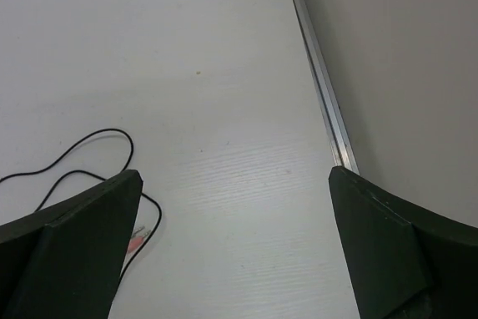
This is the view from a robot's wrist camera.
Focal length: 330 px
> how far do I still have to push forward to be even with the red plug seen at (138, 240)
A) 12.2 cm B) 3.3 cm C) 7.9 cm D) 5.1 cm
C
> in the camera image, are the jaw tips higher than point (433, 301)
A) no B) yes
B
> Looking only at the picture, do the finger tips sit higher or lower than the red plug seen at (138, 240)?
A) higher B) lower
A
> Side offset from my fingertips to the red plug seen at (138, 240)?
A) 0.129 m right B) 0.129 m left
B
